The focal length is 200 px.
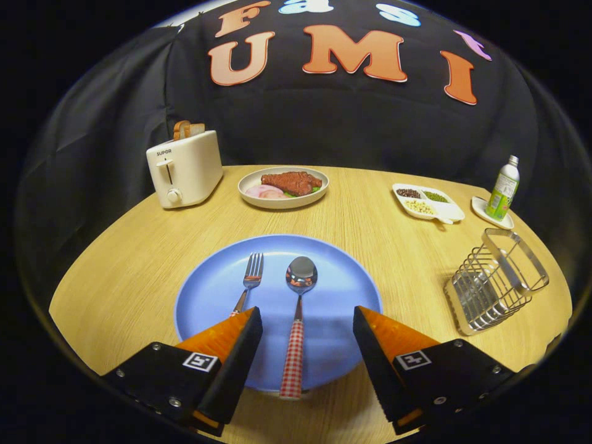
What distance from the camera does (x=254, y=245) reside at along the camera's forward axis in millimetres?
252

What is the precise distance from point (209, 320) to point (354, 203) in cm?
34.0

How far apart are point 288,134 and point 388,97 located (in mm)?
372

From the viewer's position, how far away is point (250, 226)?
33.3 cm

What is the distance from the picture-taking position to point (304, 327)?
0.544ft

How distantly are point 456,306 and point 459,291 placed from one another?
0.064 feet

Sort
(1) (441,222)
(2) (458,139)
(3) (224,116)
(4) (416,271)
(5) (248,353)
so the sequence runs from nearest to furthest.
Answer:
(5) (248,353)
(4) (416,271)
(1) (441,222)
(2) (458,139)
(3) (224,116)

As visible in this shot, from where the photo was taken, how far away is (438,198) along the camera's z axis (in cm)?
37.5

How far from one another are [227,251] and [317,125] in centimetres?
56.5

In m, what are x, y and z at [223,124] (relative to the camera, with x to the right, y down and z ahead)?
(-0.288, -0.437, 0.670)

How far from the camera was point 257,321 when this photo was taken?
135 millimetres

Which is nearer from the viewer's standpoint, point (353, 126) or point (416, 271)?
point (416, 271)

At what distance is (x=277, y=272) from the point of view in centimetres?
22.9

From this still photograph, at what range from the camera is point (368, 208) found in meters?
0.37

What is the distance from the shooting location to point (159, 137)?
68.4 centimetres

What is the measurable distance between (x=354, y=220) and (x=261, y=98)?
590mm

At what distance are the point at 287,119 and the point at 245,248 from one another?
0.57 meters

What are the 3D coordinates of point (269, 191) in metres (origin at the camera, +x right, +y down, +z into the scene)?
(-0.055, -0.072, 0.408)

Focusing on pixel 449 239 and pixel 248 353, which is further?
pixel 449 239

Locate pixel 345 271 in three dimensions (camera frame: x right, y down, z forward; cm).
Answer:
(5.5, 6.3, 21.4)

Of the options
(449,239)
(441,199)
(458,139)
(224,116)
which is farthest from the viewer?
(224,116)

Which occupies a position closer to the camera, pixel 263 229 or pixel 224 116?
pixel 263 229

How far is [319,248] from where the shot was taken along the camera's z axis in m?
0.24
